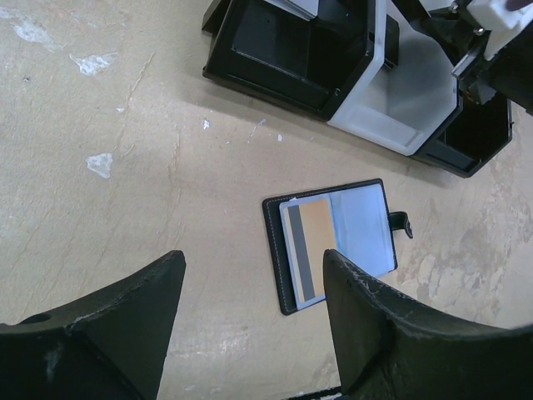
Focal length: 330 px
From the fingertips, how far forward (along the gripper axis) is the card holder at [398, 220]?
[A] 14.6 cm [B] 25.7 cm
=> [A]
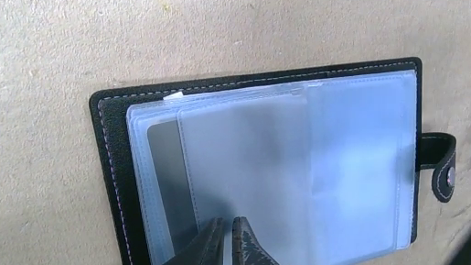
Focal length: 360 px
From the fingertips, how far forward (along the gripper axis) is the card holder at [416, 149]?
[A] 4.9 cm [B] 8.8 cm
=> [A]
